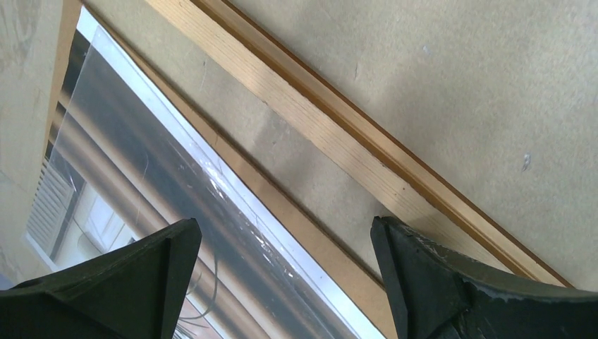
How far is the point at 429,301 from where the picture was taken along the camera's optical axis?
94mm

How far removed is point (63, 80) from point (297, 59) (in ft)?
0.606

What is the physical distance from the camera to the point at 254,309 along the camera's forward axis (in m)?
0.215

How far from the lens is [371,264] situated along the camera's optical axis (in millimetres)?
162

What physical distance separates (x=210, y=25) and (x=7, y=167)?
30.4 cm

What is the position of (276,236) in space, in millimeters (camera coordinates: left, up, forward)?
(16, -38, 181)

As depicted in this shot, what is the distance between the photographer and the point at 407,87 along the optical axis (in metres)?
0.125

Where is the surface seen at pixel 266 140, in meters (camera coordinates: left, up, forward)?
(0.019, 0.017, 0.161)

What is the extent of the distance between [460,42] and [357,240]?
0.334 ft

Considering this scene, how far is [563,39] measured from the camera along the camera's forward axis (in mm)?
101

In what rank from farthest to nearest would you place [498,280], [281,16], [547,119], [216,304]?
1. [216,304]
2. [281,16]
3. [547,119]
4. [498,280]

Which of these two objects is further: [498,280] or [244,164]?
[244,164]

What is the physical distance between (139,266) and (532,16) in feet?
0.504

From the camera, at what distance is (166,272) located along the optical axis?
0.112 meters

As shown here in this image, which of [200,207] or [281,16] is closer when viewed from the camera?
[281,16]

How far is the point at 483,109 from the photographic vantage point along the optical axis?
117 mm

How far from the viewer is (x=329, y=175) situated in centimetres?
15.3

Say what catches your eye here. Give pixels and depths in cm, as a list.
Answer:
- frame rail (339,127): 13.7 cm
